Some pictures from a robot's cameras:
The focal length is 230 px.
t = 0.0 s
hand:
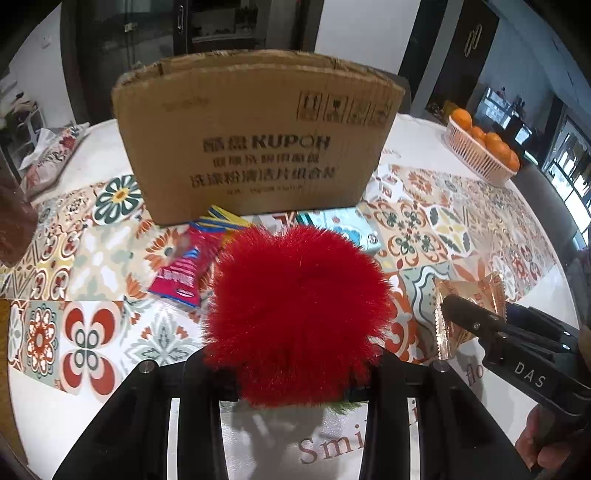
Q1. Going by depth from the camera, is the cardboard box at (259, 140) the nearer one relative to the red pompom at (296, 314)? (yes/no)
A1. No.

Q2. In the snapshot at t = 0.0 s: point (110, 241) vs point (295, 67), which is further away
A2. point (110, 241)

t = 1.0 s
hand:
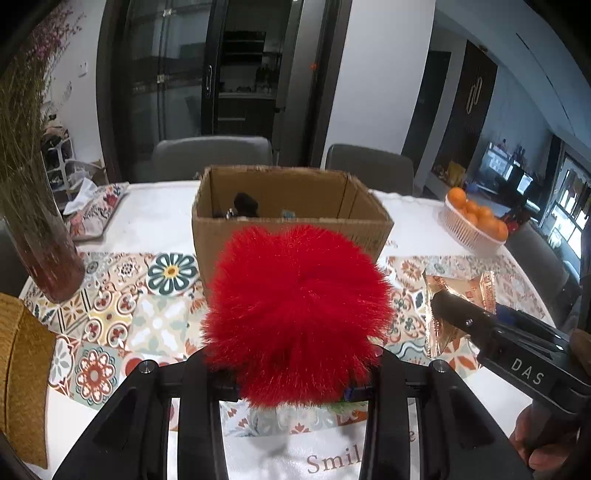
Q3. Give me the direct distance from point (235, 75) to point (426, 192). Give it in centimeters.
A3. 313.3

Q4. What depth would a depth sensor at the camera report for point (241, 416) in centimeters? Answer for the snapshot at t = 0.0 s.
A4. 13.3

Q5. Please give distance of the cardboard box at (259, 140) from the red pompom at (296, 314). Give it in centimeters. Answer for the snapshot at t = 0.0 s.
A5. 14.0

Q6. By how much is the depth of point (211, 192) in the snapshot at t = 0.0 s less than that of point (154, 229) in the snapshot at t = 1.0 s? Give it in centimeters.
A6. 21.9

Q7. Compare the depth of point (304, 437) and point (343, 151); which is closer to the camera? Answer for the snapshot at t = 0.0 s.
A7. point (304, 437)

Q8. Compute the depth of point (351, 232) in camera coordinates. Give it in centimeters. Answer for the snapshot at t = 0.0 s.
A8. 20.4

